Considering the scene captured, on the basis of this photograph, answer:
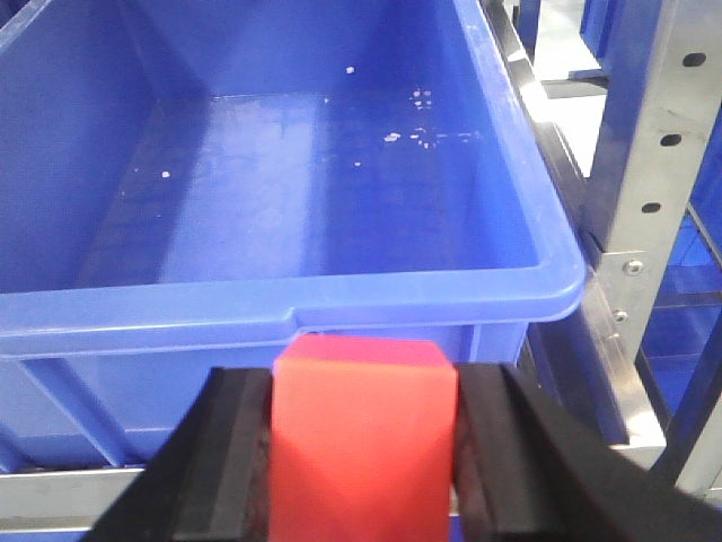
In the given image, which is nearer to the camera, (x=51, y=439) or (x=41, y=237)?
(x=51, y=439)

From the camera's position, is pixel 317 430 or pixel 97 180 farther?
pixel 97 180

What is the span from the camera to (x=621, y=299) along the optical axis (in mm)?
427

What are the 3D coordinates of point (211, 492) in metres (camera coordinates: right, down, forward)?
(-0.020, 0.032, 0.074)

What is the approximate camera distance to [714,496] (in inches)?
21.58

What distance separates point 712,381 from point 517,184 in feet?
1.068

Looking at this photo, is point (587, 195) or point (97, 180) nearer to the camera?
point (587, 195)

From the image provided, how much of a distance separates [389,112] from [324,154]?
0.100 metres

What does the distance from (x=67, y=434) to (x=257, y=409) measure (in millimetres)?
276

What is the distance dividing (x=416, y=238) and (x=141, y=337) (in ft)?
0.962

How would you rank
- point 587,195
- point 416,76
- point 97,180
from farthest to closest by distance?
point 416,76
point 97,180
point 587,195

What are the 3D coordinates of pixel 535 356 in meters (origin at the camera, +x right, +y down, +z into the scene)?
(0.147, 0.088, 0.470)

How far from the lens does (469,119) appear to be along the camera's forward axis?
0.368 m

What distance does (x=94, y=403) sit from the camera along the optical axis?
0.292 meters

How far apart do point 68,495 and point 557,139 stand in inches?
21.05

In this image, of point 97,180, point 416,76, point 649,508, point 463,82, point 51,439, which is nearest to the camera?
point 649,508

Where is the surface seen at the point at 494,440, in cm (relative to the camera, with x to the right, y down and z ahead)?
(2.1, 3.0, 8.8)

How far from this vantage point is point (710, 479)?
52.5cm

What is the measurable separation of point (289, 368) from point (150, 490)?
29 mm

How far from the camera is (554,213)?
0.245 metres

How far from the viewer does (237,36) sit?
609 mm

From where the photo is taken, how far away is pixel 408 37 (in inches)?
24.00

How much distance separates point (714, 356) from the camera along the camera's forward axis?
1.503ft
